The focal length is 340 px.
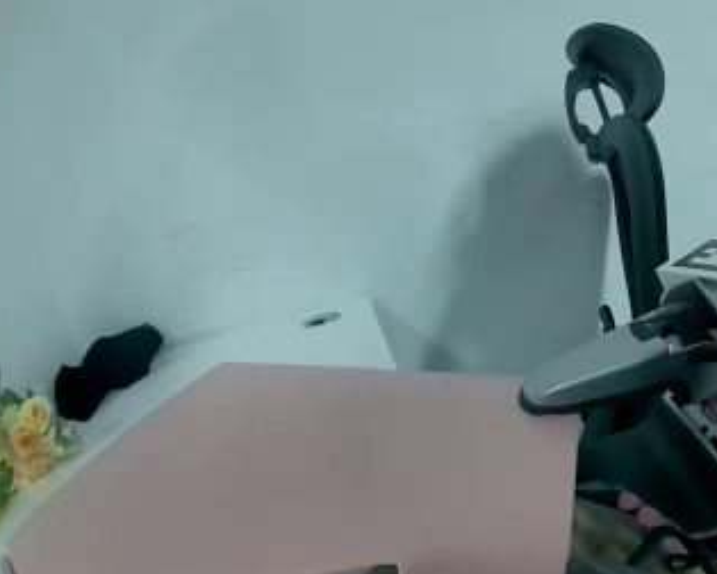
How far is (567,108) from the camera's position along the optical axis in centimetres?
50.5

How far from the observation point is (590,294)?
749 mm

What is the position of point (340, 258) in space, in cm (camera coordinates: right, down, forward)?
(-3.5, -5.5, 70.8)

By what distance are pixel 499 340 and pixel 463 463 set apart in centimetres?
71.8

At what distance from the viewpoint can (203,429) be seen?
16.6 cm

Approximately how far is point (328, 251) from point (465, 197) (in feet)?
0.947

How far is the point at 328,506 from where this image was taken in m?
0.113

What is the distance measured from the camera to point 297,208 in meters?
0.686

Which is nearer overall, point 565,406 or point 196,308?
point 565,406

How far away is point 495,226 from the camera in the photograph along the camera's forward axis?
70.9 cm

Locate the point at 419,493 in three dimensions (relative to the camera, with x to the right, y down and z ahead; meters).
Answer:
(0.018, 0.072, 0.106)

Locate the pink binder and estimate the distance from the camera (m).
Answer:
(283, 477), 0.130 m

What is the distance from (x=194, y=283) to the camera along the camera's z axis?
2.288ft

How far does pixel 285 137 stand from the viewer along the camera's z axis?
659mm

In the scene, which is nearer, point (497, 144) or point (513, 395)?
point (513, 395)

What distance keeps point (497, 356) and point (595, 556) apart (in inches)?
26.49

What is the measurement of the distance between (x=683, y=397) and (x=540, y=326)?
697 mm

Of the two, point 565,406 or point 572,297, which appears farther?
point 572,297
